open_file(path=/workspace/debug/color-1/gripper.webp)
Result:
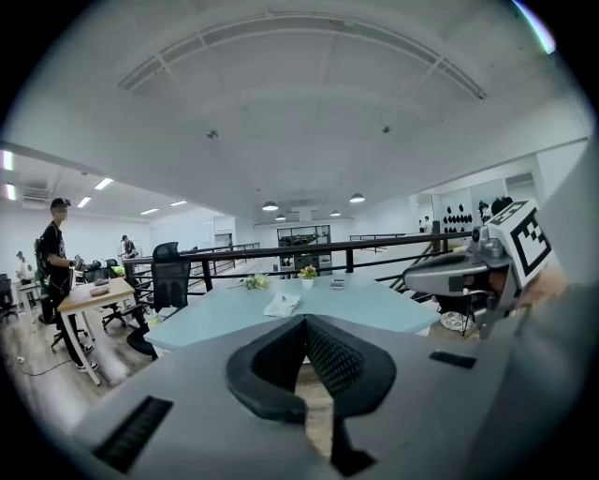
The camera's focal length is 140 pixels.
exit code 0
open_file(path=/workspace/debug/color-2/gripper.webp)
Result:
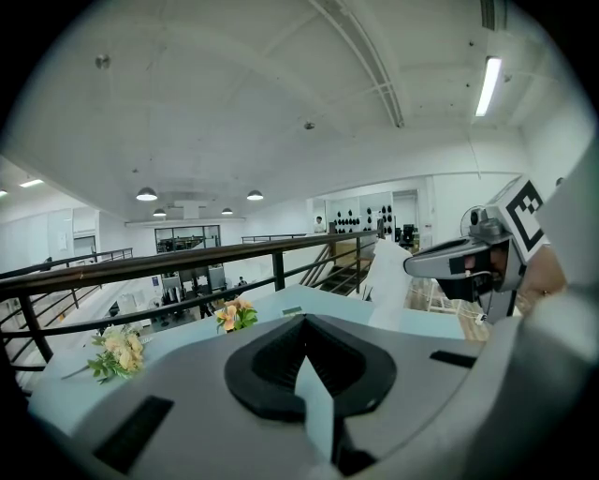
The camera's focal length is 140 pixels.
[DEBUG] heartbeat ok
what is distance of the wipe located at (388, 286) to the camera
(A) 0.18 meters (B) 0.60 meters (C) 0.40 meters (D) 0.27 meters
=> A
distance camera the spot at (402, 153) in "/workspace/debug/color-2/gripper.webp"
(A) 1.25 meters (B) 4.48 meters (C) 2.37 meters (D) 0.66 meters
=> C
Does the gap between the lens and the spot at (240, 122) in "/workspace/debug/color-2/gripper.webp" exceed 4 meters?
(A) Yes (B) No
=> B
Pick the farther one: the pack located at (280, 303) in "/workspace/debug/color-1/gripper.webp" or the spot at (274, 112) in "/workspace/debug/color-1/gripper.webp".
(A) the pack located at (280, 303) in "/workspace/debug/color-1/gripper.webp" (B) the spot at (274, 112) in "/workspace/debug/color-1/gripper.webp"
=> B
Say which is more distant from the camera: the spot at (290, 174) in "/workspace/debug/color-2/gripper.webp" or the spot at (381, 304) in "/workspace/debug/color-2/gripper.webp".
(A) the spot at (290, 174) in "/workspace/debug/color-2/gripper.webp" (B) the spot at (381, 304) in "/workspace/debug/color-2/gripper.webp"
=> A
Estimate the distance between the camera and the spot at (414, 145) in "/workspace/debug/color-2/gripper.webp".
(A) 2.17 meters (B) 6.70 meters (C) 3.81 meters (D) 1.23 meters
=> A
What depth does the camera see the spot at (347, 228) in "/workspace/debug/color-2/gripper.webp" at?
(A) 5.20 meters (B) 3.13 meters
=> A
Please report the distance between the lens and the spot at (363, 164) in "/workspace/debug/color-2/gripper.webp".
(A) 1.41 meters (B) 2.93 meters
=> B
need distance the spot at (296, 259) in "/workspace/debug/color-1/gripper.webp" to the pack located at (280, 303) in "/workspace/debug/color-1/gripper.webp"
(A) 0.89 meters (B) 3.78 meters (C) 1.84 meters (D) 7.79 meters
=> D
